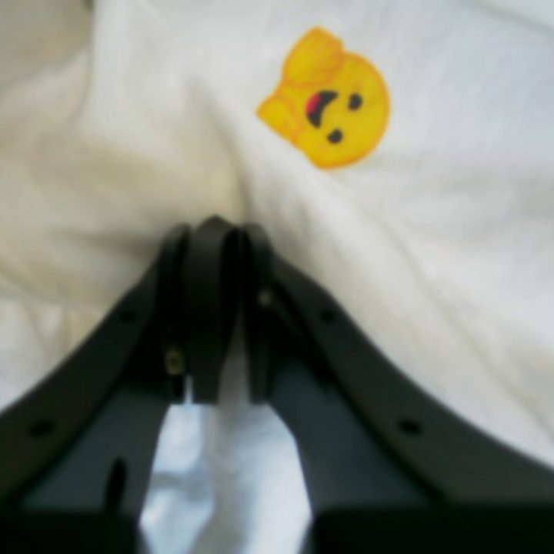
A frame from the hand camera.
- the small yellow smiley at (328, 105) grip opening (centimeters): 3
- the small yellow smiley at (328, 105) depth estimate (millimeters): 120
